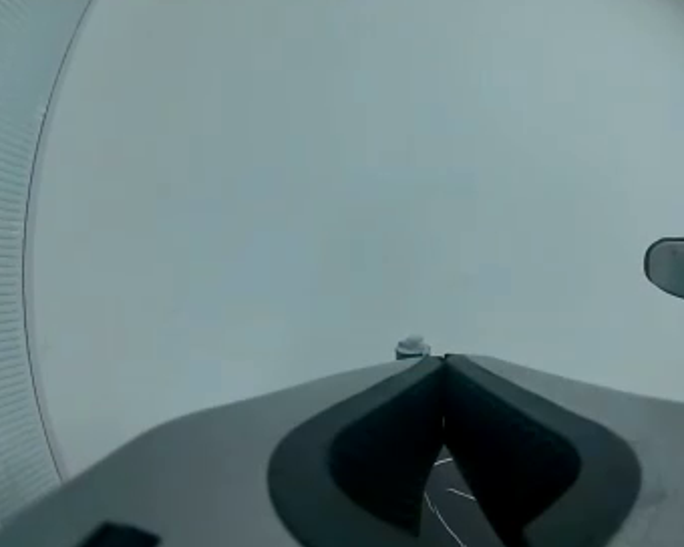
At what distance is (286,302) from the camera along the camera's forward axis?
34.07 inches

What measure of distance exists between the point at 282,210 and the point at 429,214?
1.339 ft

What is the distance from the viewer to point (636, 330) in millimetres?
755

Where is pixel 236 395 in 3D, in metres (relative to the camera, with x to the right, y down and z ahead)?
(-0.303, 0.341, 0.889)

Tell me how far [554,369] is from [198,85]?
143.7cm

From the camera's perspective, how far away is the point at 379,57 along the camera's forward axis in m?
0.796

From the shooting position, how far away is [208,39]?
0.862 m

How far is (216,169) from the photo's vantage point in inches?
33.96

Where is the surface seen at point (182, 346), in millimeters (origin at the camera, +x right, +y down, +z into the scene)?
(-451, 213, 885)

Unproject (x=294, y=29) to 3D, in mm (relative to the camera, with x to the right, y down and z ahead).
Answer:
(-211, -771, 826)

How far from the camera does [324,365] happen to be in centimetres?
86.9

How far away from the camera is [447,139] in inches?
31.15

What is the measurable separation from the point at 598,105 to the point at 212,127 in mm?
1313

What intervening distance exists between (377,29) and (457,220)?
687 mm

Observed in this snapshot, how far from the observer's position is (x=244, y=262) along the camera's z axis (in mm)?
865

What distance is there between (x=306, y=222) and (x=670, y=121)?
1.475 metres

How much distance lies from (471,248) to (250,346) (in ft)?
2.199

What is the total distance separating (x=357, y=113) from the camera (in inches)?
32.19
